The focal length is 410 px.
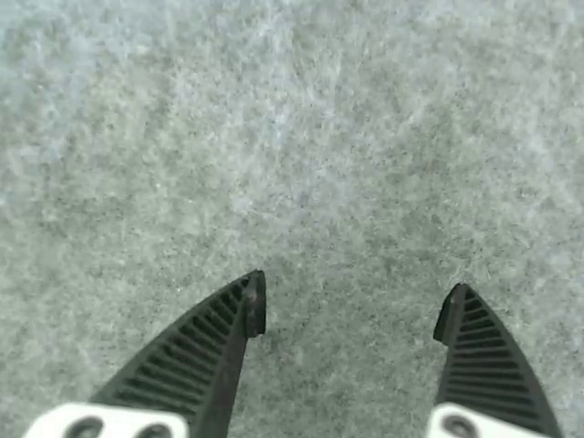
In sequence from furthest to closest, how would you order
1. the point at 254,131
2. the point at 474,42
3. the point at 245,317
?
the point at 474,42
the point at 254,131
the point at 245,317

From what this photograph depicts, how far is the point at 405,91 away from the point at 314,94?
3.4 centimetres

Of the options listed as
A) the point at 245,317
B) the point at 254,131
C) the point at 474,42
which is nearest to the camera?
the point at 245,317

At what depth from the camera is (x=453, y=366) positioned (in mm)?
95

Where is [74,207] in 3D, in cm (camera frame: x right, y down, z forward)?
(-6.6, -0.3, 12.0)

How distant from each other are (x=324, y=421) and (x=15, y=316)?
0.099 metres

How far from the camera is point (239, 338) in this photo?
0.345 feet

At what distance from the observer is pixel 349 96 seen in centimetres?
14.1

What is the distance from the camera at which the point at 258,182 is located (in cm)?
13.3

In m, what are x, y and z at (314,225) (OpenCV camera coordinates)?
(0.004, 0.002, 0.137)

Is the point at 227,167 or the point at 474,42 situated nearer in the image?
the point at 227,167

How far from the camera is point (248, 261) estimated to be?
0.132 meters

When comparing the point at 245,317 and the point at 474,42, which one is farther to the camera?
the point at 474,42

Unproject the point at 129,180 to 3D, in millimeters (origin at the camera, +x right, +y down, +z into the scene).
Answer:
(-52, -12, 124)

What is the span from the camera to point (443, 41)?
0.492ft

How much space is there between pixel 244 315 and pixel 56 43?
9.6cm

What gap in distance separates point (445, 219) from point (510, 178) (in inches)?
1.24

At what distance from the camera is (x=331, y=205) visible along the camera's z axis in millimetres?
139

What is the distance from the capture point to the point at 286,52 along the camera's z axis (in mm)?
136

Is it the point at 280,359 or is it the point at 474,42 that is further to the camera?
the point at 474,42

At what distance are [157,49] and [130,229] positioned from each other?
5.5 cm

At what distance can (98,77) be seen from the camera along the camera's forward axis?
12.2cm
